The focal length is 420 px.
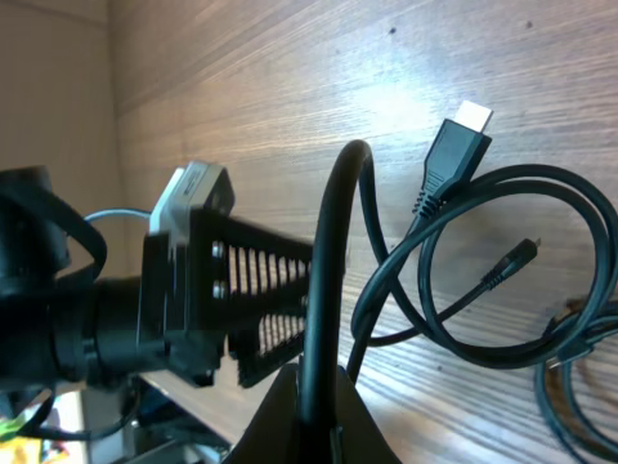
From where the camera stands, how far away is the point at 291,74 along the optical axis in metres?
0.433

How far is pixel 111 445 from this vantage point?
2.115m

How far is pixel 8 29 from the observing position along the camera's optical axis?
0.673m

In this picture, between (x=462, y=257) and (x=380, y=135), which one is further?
(x=380, y=135)

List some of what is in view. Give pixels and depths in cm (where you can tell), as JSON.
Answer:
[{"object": "flat plug", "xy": [468, 123], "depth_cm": 16.5}, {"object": "black cable", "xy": [323, 258]}]

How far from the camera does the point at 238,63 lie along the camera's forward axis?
0.497 m

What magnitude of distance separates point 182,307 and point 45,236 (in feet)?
0.323

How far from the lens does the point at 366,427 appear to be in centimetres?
6.5

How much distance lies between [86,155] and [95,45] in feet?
0.655

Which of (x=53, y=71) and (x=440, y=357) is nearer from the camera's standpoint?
(x=440, y=357)

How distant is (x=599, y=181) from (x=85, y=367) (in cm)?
31.3

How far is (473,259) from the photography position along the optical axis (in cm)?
31.4

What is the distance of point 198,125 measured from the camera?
0.576 m

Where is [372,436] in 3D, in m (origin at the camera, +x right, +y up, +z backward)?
(0.010, -0.030, -0.062)

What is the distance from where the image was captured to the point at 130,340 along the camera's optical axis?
217mm

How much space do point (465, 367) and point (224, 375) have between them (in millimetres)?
381

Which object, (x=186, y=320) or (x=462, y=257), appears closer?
(x=186, y=320)

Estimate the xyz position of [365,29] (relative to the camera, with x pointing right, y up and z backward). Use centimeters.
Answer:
(4.9, 17.7, -36.1)
